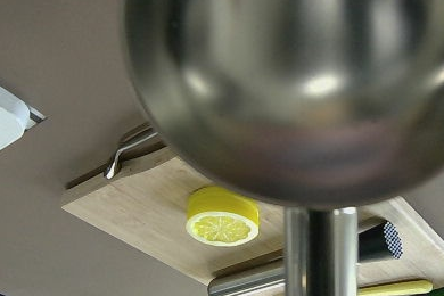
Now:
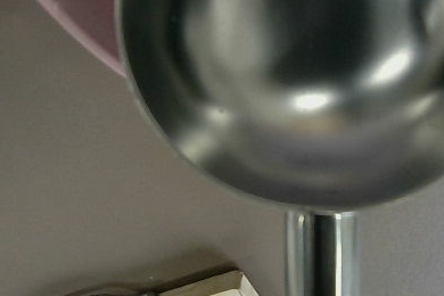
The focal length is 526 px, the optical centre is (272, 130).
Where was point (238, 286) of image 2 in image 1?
hidden
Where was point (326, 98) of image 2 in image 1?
moved
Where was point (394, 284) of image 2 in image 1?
hidden
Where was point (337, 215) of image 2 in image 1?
moved
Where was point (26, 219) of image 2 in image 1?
[86, 61]
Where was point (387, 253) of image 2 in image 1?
hidden
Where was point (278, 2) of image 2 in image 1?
moved
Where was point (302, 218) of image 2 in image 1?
moved
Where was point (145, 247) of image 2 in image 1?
hidden
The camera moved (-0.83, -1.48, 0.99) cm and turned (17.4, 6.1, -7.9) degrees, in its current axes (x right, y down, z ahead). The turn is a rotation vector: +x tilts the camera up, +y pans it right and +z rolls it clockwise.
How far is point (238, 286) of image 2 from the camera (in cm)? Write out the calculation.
Same point in image 1: hidden, so can't triangulate
Depth by eye ≈ 31.9 cm
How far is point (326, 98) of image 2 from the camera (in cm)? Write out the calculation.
Same point in image 1: it moved, so can't triangulate
Depth by eye ≈ 11.2 cm
